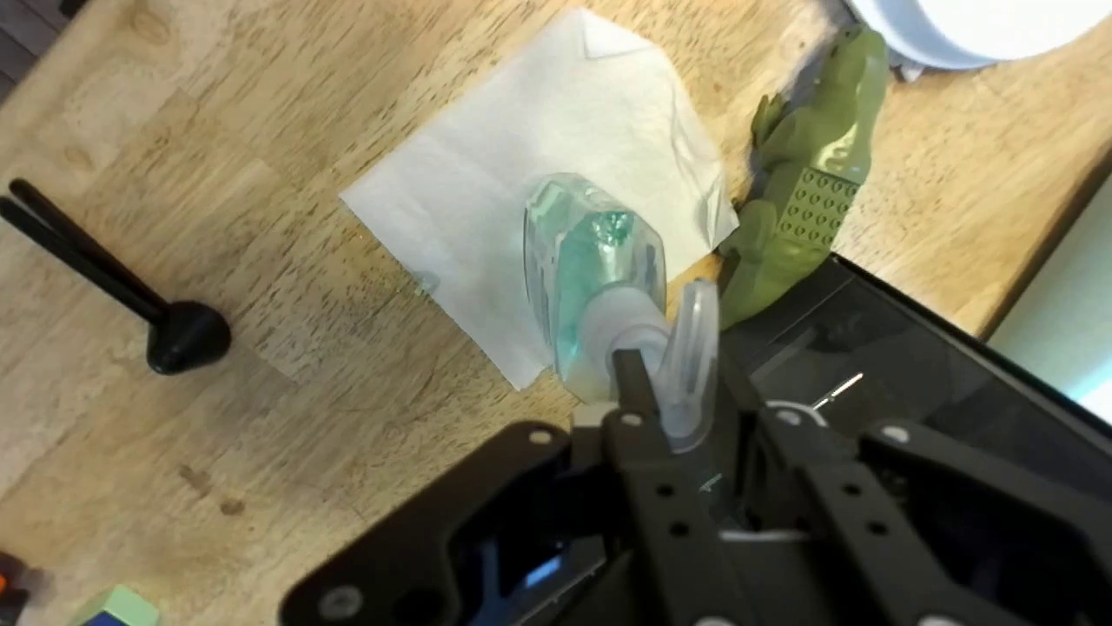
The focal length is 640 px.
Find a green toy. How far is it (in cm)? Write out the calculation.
Position in the image: (807, 190)
Opposite edges: (768, 306), (838, 39)
Apparent size = √((838 − 768)² + (306 − 39)²) = 276 px
Real size ≈ 12.9 cm
Depth = focal length × real size / apparent size = 640 × 12.9 / 276 = 29.9 cm
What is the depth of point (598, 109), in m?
0.312
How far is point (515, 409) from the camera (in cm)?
37.5
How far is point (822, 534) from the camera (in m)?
0.090
